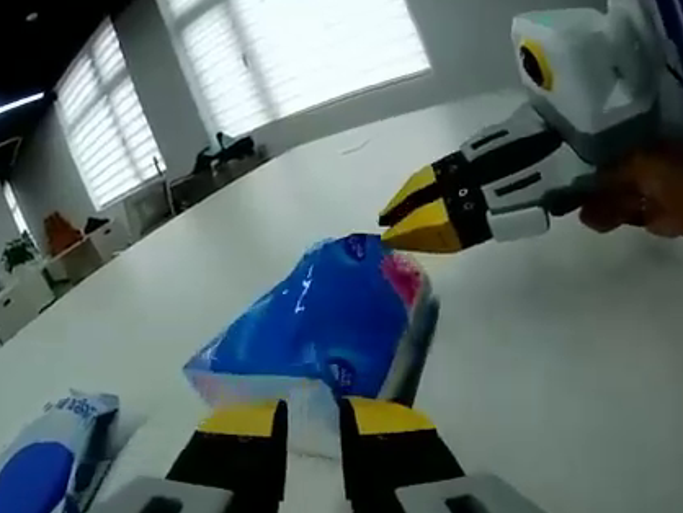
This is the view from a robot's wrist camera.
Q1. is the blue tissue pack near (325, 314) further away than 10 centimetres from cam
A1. Yes

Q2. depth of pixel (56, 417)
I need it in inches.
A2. Looks like 7.7 inches.

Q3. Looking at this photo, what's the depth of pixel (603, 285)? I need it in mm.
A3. It's 174 millimetres away.

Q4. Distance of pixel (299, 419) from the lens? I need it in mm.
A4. Approximately 143 millimetres.

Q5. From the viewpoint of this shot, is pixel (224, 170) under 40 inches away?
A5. No

